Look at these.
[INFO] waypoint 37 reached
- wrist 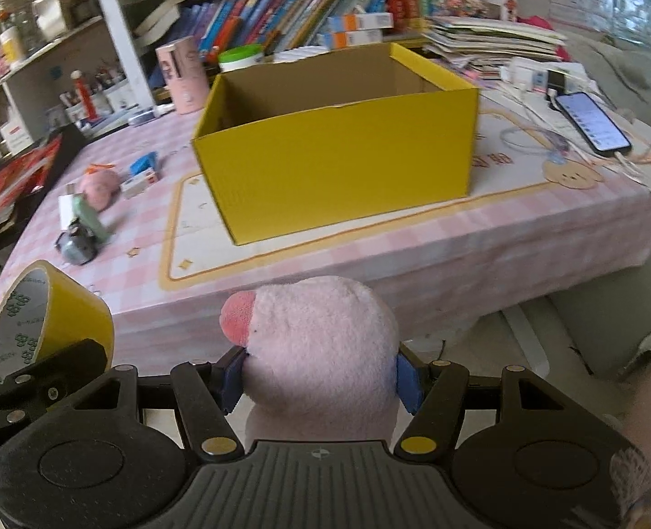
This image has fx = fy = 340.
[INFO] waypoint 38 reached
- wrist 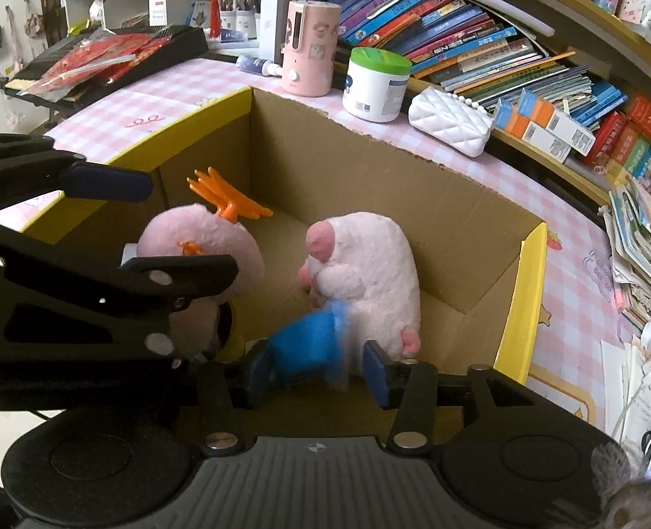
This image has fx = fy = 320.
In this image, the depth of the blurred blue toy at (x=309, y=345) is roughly 129 mm.
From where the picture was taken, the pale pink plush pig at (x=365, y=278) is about 187 mm away.
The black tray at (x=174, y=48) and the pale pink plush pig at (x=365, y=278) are 695 mm apart.
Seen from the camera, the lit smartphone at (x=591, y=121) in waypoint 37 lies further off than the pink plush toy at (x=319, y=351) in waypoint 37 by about 268 mm.
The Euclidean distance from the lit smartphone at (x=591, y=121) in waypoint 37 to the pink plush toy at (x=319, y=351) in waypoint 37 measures 562 mm.
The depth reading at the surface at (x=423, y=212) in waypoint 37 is 319 mm.
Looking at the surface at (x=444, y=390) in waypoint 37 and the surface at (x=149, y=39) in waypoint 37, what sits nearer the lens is the surface at (x=444, y=390) in waypoint 37.
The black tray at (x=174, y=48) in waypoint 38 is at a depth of 535 mm.
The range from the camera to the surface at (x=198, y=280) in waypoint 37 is 299 mm.
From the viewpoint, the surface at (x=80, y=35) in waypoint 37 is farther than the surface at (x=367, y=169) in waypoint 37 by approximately 377 mm.
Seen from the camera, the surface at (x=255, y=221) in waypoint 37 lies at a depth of 305 mm.
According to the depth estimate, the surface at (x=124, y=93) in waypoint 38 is 468 mm from the camera.
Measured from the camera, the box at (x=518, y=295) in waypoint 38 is 149 mm away.
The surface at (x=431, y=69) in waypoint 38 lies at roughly 487 mm from the camera.
